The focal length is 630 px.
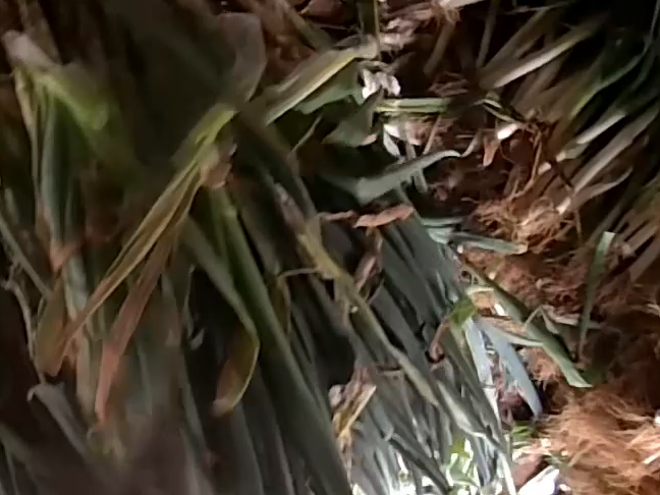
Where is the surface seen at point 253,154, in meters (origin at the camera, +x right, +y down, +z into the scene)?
(-0.082, -0.102, 0.682)

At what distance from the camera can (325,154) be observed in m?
0.76

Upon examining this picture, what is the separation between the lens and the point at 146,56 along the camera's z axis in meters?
0.66

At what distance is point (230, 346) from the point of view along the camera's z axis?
609 mm

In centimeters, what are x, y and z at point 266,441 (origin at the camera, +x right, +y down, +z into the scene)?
(-6.1, 20.0, 62.9)

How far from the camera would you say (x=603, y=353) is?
1090 millimetres

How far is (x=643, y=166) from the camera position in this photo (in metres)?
1.12

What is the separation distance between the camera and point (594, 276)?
1121mm

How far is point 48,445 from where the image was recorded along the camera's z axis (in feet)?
2.16

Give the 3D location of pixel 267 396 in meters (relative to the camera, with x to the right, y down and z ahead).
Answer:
(-0.063, 0.154, 0.638)

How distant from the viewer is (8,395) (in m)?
0.63

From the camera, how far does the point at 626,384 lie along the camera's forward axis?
41.47 inches
